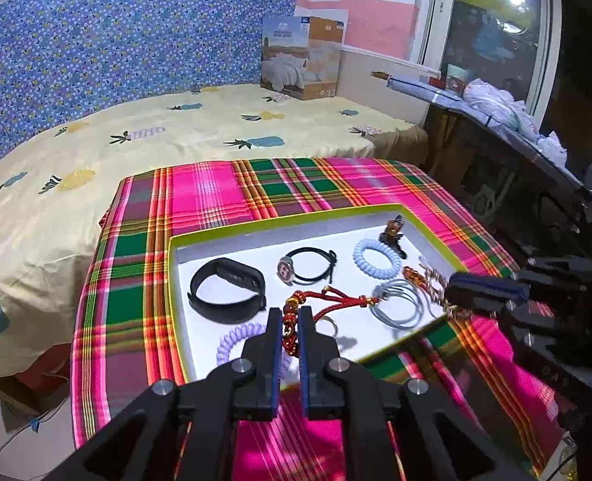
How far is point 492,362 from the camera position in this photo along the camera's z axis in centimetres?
18.6

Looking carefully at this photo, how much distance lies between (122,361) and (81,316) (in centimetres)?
6.8

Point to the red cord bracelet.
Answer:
[325, 297]

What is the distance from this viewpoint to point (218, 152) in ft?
1.948

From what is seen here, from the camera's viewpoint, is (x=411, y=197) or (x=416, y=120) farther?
(x=416, y=120)

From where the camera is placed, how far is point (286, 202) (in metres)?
0.336

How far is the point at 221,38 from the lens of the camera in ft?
3.496

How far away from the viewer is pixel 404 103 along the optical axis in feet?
3.861

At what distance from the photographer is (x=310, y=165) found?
16.89 inches

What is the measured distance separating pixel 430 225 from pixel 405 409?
347 millimetres

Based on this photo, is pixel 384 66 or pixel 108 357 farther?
pixel 384 66

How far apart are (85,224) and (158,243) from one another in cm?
25.6

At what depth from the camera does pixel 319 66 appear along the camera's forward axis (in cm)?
120.3

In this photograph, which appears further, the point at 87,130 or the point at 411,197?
the point at 87,130

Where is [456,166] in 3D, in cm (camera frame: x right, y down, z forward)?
(84.9, -39.3, 111.8)

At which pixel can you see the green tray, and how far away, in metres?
(275, 233), 0.260 metres

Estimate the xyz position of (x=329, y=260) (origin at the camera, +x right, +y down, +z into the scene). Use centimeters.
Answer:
(3.4, 2.1, 25.7)

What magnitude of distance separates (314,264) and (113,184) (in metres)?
0.482

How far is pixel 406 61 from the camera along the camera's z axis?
3.471 ft
